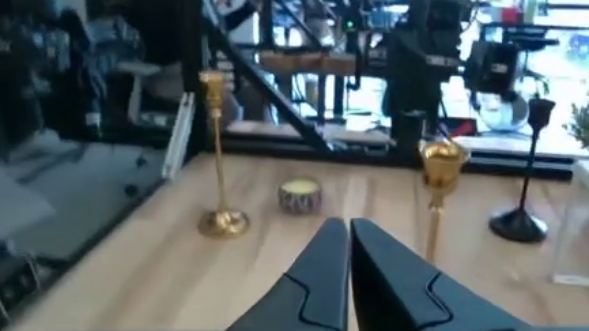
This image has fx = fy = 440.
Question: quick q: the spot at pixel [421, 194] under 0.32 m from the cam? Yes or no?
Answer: No

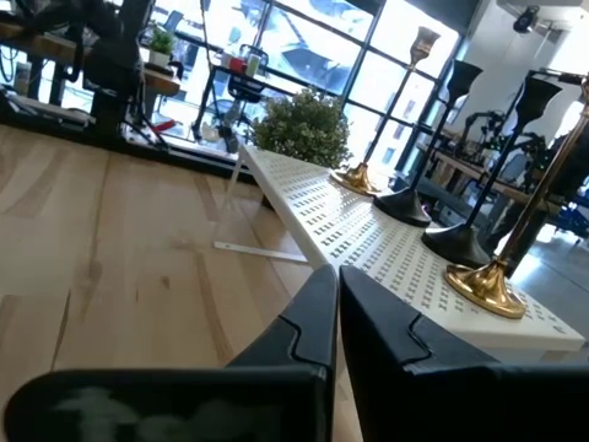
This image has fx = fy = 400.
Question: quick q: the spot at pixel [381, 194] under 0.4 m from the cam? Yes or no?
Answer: No

